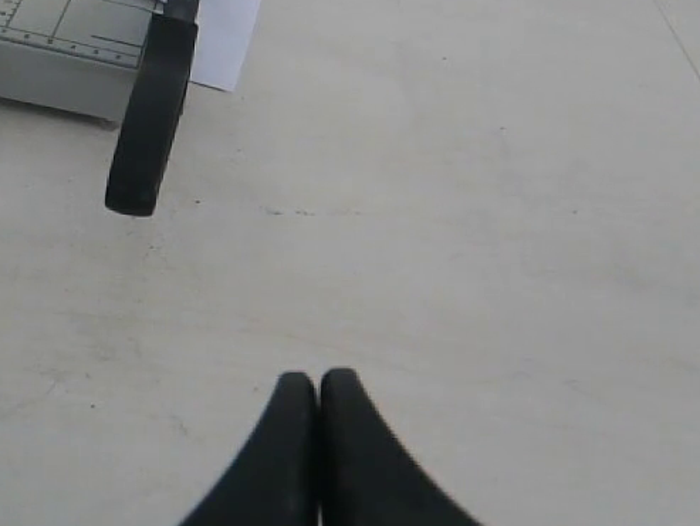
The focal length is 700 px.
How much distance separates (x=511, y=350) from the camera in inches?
12.86

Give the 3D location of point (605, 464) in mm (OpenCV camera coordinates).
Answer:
(106, 83, 304)

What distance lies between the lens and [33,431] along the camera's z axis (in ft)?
0.778

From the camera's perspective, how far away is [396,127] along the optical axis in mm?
407

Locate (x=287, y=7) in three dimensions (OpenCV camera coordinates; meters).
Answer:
(-0.041, -0.167, 0.452)

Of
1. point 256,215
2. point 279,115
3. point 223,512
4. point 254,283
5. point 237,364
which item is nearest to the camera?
point 223,512

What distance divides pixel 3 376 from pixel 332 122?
0.219 metres

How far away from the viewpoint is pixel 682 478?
0.311 m

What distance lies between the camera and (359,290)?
32.1cm

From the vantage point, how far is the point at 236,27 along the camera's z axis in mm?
421

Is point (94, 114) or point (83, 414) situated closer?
point (83, 414)

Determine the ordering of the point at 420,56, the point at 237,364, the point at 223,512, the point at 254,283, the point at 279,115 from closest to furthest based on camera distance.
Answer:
the point at 223,512, the point at 237,364, the point at 254,283, the point at 279,115, the point at 420,56

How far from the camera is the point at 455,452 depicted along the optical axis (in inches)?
11.20

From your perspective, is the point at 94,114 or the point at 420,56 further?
the point at 420,56

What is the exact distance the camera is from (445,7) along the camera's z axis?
0.517m

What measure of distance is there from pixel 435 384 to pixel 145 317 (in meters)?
0.124

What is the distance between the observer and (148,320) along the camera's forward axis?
0.910ft

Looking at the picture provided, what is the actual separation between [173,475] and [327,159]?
0.187 metres

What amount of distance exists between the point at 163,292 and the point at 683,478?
0.765ft

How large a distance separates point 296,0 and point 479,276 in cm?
23.6

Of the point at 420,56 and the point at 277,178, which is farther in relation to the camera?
the point at 420,56

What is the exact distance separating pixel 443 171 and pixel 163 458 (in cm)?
22.4

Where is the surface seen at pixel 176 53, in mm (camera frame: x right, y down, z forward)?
(-68, -82, 268)
